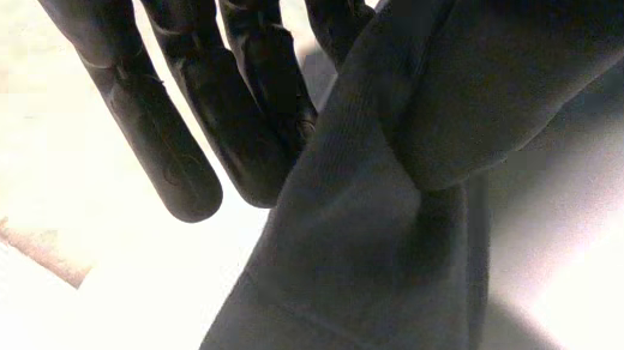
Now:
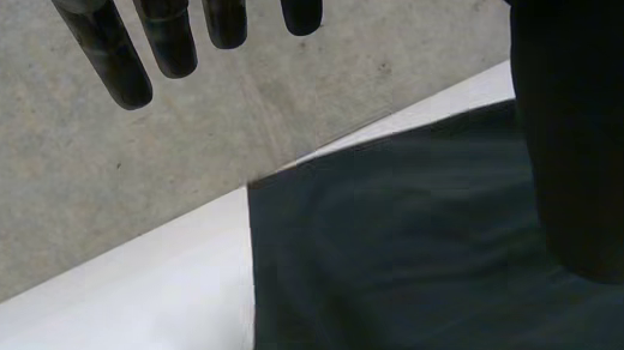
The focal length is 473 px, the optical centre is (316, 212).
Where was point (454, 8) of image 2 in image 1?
out of view
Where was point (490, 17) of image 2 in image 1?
out of view
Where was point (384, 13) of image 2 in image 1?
out of view
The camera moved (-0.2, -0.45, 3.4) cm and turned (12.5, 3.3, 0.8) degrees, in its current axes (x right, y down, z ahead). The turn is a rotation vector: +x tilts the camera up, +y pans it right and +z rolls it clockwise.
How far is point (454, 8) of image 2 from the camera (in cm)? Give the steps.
Match in image 1: out of view, so can't triangulate
Depth by eye ≈ 77.2 cm
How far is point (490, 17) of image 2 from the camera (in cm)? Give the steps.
Match in image 1: out of view, so can't triangulate
Depth by eye ≈ 80.0 cm
